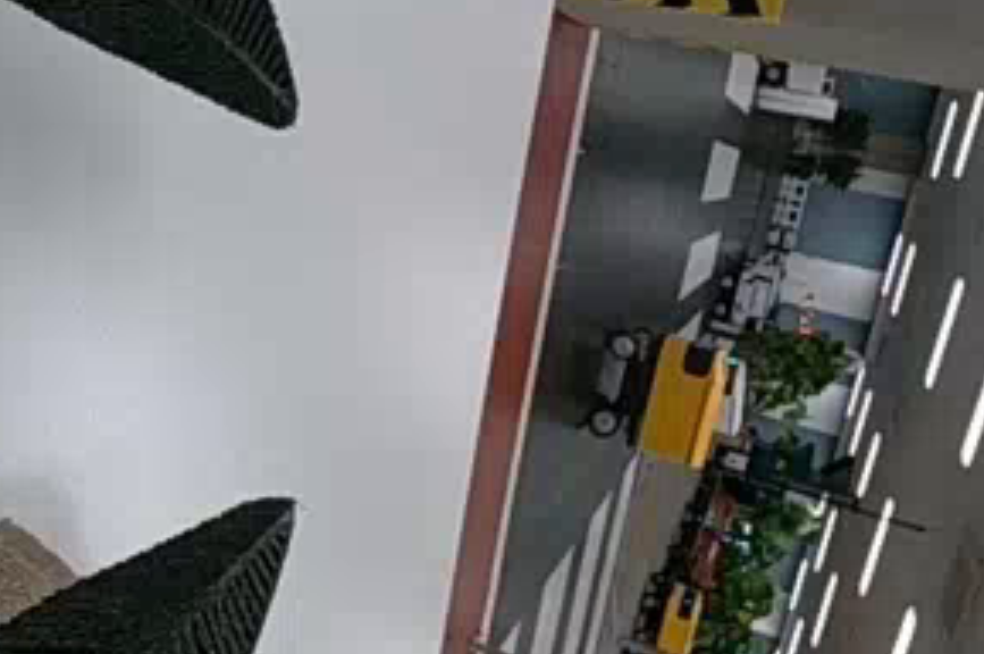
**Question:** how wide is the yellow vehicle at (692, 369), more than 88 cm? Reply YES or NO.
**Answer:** NO

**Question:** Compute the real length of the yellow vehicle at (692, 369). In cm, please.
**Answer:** 67 cm

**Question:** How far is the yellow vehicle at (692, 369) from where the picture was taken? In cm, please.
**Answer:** 435 cm

